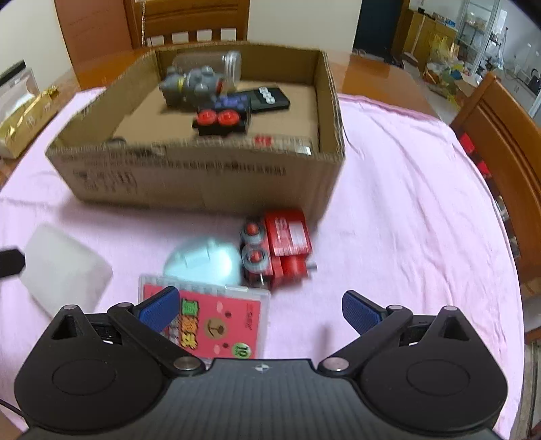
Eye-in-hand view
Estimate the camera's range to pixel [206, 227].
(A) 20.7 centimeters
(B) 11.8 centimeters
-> A
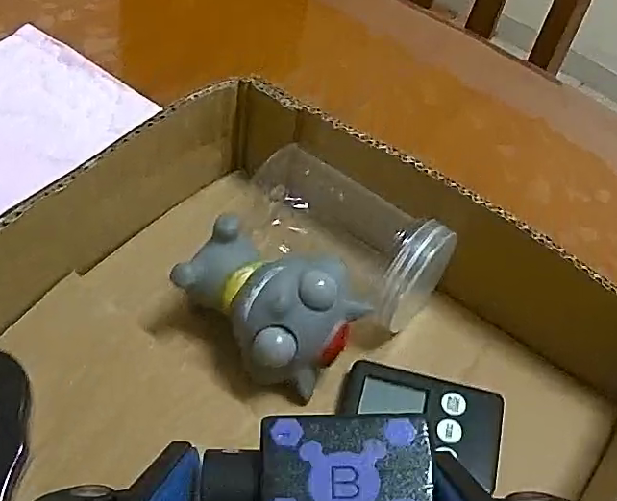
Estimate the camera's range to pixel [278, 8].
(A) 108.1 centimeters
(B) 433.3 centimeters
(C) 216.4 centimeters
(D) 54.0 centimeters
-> D
